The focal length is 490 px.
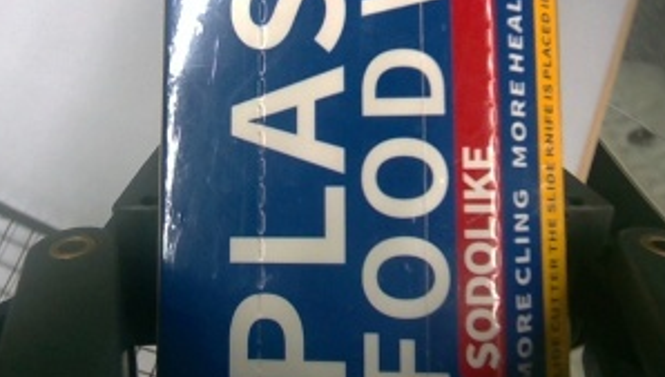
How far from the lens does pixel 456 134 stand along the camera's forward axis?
7.3 cm

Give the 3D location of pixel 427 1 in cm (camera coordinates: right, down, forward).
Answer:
(1.5, -2.9, 7.5)

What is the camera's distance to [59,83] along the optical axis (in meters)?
0.269

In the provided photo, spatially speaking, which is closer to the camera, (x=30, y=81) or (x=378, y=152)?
(x=378, y=152)

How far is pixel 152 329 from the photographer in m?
0.079

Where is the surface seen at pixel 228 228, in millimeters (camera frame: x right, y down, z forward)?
(-16, 6, 74)

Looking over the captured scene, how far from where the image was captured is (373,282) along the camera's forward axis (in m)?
0.072

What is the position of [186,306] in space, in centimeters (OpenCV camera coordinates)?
(-2.2, 1.8, 7.3)

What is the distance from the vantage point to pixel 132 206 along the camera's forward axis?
0.079 meters

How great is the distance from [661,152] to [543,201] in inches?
13.88

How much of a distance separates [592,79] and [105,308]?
0.321 meters

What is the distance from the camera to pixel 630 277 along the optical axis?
0.226ft

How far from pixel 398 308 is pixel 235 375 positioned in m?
0.026

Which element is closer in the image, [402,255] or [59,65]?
[402,255]

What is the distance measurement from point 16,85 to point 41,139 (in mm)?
36

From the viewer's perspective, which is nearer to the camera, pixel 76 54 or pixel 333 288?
pixel 333 288

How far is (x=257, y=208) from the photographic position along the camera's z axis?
0.074 m

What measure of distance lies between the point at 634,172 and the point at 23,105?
401 millimetres

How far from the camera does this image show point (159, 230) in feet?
0.245

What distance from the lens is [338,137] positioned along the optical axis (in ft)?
0.244
